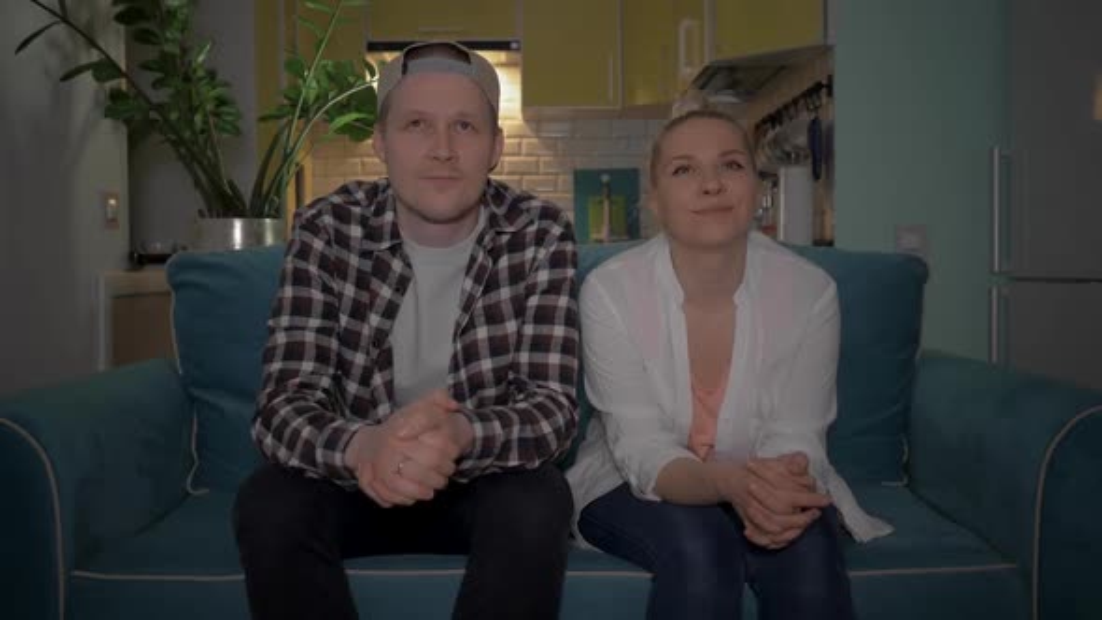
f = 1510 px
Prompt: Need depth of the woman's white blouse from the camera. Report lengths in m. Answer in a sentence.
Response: From where the picture was taken, the woman's white blouse is about 2.20 m away.

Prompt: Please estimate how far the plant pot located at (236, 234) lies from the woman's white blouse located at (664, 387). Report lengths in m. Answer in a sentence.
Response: The 3D distance between the plant pot located at (236, 234) and the woman's white blouse located at (664, 387) comes to 1.73 m.

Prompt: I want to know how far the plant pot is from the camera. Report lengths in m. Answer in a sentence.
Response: In camera coordinates, the plant pot has a depth of 3.64 m.

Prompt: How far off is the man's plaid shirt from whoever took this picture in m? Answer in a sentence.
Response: The distance from the camera to the man's plaid shirt comes out to 2.21 m.

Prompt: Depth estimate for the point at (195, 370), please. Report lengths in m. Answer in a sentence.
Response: From the lens, the point at (195, 370) is about 2.50 m away.

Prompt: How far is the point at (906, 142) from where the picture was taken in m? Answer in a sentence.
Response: From the lens, the point at (906, 142) is about 3.49 m away.

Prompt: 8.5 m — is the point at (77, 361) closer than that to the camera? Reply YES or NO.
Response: YES

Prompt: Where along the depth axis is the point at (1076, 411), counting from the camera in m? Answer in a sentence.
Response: From where the picture was taken, the point at (1076, 411) is about 2.07 m away.

